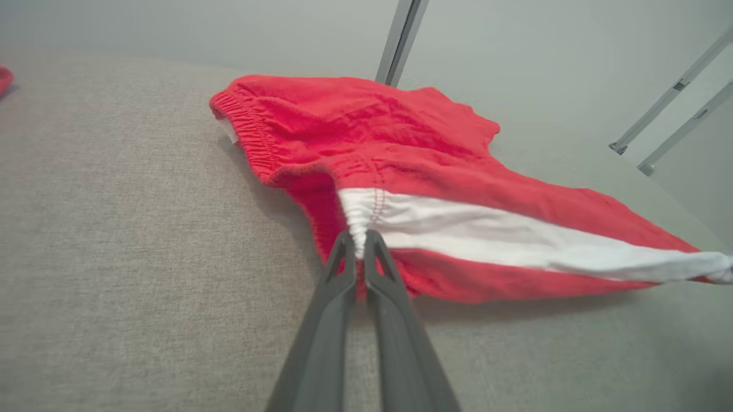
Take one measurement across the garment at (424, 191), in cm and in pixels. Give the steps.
True size ≈ 32.1 cm
Edge pixels: (213, 113), (666, 281)
Size in pixels = √((666 − 213)² + (281 − 113)²) = 483 px
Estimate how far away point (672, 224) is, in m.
0.360
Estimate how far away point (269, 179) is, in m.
0.163
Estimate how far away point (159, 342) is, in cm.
12.3
